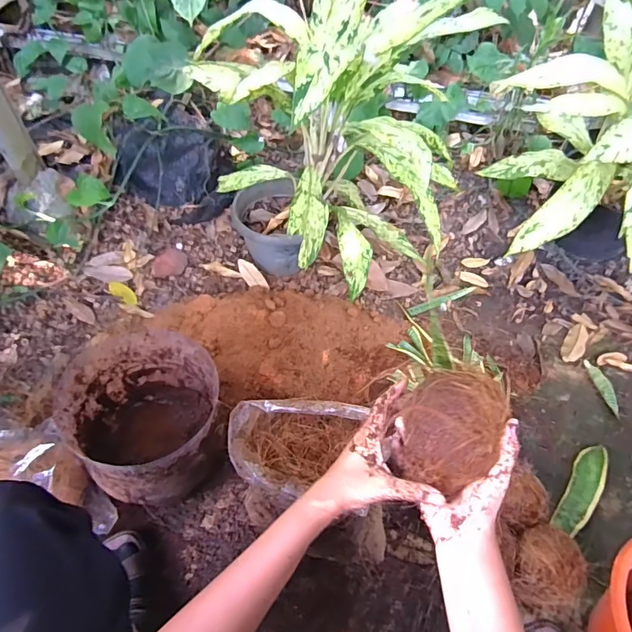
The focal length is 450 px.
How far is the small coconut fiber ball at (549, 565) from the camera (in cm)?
73.3
